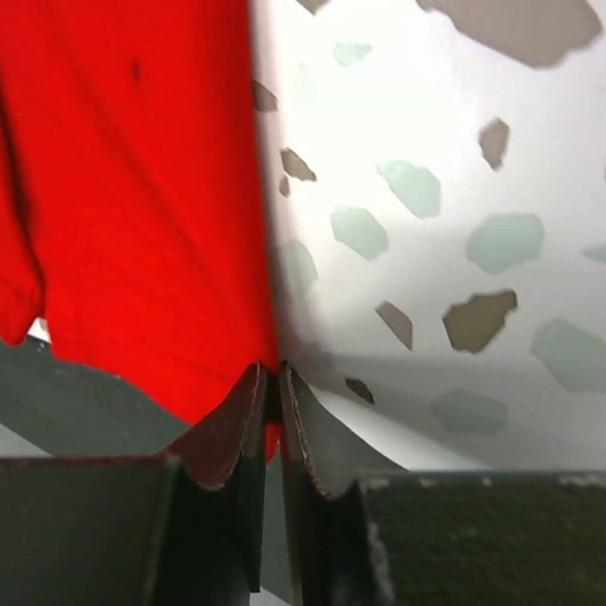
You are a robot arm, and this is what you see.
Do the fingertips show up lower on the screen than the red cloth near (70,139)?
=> yes
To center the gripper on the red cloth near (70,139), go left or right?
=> left
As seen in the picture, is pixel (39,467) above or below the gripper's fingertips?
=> below
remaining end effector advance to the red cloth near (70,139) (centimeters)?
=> 5.5 cm
